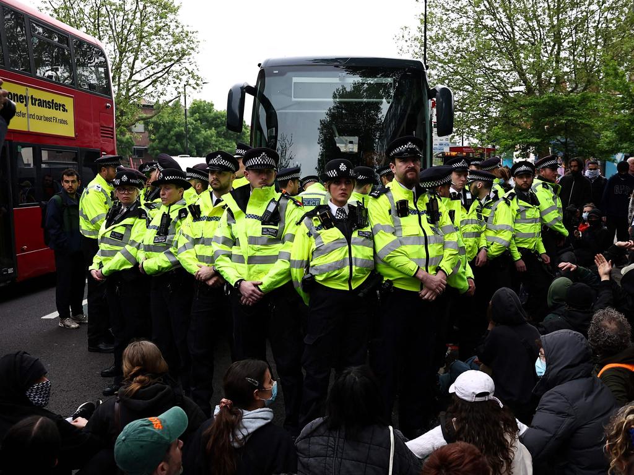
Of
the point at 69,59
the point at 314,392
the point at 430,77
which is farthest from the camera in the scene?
the point at 430,77

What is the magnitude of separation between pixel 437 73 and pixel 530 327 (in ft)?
75.7

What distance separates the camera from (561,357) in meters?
3.47

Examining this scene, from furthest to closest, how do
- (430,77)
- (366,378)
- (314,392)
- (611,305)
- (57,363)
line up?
(430,77) → (57,363) → (611,305) → (314,392) → (366,378)

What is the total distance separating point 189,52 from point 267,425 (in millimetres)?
29114

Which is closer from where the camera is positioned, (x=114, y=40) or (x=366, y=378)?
(x=366, y=378)

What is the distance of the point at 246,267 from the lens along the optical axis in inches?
194

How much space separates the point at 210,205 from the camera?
17.9ft

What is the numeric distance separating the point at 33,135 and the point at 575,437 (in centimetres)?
986

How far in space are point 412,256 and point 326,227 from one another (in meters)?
0.69

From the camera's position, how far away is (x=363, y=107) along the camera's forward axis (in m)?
7.84

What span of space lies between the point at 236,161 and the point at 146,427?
3.37 m

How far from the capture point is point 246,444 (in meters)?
3.06

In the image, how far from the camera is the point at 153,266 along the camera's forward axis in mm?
5473

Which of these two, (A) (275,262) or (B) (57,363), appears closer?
(A) (275,262)

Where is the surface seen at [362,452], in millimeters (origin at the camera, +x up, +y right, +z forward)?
(-995, 210, 2846)

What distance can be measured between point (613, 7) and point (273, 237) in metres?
22.0

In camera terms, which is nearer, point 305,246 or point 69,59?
point 305,246

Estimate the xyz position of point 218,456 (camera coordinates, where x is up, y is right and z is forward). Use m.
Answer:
(-1.06, -0.48, 2.98)

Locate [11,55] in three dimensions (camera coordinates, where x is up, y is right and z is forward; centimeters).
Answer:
(289, -485, 977)

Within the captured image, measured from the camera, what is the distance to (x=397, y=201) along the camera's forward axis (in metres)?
4.76

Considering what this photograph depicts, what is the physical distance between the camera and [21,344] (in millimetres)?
7508

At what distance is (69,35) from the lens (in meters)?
11.9
